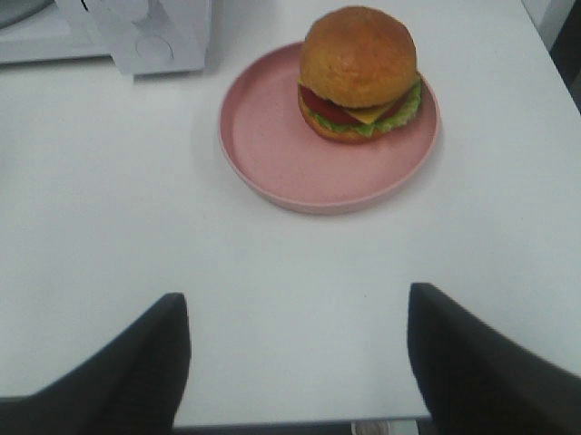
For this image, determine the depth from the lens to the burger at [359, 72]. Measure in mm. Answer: 378 mm
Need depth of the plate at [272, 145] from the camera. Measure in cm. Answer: 44.8 cm
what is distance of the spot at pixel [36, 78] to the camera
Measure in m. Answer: 0.520 m
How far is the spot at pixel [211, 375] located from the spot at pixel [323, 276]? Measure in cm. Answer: 11.5 cm
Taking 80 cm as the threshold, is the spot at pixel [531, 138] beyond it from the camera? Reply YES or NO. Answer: NO
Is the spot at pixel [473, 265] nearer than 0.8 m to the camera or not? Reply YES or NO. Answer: YES
